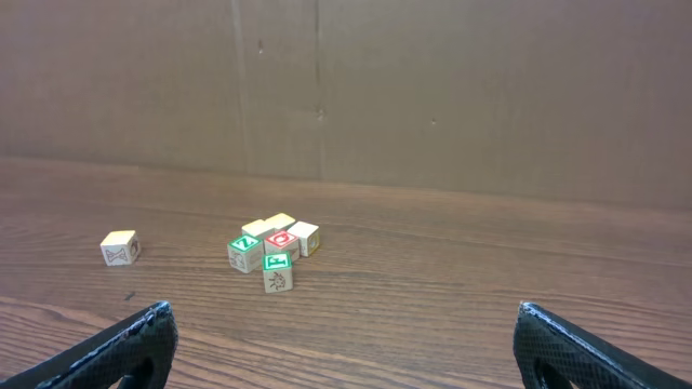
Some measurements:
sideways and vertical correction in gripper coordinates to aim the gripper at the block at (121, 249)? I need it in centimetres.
26.6 to the left, 16.2 down
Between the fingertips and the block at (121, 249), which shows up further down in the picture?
the fingertips
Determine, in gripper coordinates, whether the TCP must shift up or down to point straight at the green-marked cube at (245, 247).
down
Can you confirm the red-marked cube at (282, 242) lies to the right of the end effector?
no
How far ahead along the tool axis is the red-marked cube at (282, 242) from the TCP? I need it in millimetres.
281
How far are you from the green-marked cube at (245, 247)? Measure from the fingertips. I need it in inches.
13.0
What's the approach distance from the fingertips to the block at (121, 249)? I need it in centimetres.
27.6
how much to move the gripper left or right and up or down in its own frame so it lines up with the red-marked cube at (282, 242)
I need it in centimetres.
7.3 to the left, 15.5 down
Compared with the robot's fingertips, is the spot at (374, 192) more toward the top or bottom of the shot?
top
